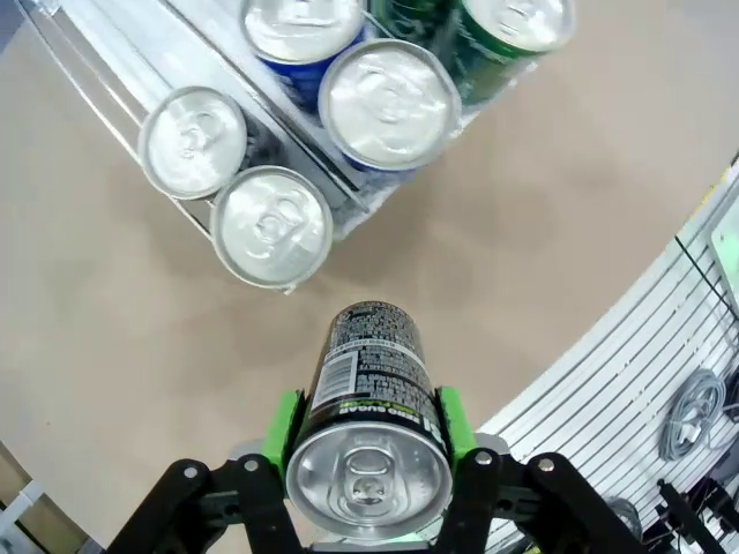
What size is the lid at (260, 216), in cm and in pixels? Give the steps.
Real span: about 5.3 cm
Edges: (228, 184), (314, 270)
Apparent span = sqrt((314 - 228)^2 + (270 - 184)^2) = 122 px
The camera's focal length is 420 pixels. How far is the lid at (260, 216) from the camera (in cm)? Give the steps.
Distance from the camera = focal length * real span / apparent span = 420 * 5.3 / 122 = 18.2 cm
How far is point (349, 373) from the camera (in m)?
0.13
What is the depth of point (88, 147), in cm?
27.7
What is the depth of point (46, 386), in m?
0.32
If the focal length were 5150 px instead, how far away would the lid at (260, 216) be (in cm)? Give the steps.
Distance from the camera = focal length * real span / apparent span = 5150 * 5.3 / 122 = 223.7 cm
